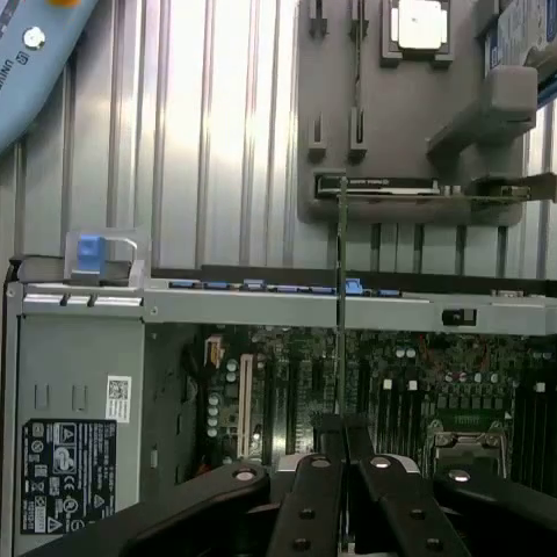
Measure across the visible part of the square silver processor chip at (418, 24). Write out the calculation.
Actual size ≈ 5.0 cm
Endpoints: (391, 24), (447, 24)
Apparent size = 447 − 391 = 56 px
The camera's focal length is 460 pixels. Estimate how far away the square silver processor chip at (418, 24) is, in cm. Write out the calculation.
Depth = focal length × actual size / apparent size = 460 × 5.0 / 56 = 41.1 cm
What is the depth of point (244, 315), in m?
0.25
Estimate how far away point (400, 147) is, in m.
0.41
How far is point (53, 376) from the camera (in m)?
0.24
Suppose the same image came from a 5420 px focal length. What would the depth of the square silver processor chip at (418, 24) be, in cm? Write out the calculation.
Depth = focal length × actual size / apparent size = 5420 × 5.0 / 56 = 483.9 cm
